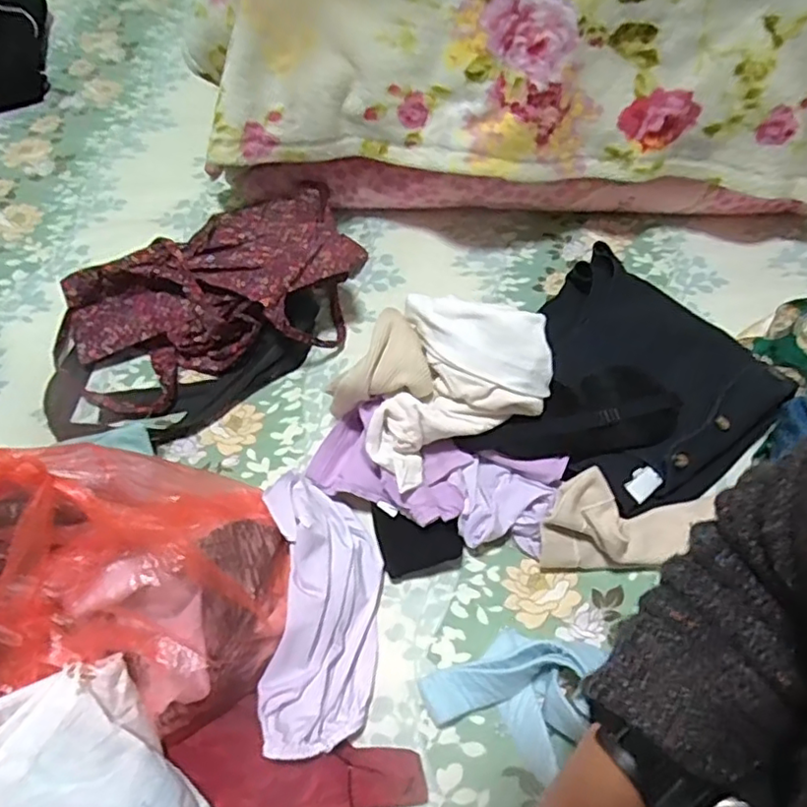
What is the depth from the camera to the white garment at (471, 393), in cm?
54.1
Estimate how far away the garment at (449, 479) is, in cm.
57.7
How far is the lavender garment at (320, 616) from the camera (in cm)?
51.8
